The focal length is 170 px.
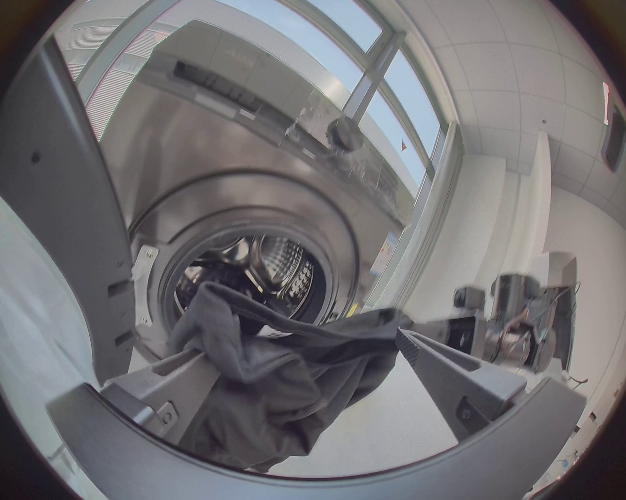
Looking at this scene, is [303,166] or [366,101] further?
[366,101]

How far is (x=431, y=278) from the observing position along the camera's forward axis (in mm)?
1983

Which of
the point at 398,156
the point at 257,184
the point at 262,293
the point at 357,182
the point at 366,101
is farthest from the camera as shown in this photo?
the point at 398,156

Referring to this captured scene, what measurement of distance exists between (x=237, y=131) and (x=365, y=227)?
0.275m

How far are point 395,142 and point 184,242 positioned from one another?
1800 mm

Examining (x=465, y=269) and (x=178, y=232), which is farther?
(x=465, y=269)

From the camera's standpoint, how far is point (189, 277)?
0.467 metres

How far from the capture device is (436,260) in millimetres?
1989

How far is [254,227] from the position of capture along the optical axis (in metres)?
0.223

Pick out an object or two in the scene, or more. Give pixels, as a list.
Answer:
- garment (274,390)

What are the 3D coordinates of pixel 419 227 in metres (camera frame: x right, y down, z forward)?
(1.205, -0.246, 1.709)

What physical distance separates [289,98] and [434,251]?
8.300 ft

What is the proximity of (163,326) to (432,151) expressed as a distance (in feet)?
9.176

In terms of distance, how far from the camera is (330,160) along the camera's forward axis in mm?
237

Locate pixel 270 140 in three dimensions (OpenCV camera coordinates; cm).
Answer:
(-5.4, -13.8, 18.8)

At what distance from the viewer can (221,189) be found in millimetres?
189

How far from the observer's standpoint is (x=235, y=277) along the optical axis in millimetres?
560

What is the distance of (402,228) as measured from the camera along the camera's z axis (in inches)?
16.09
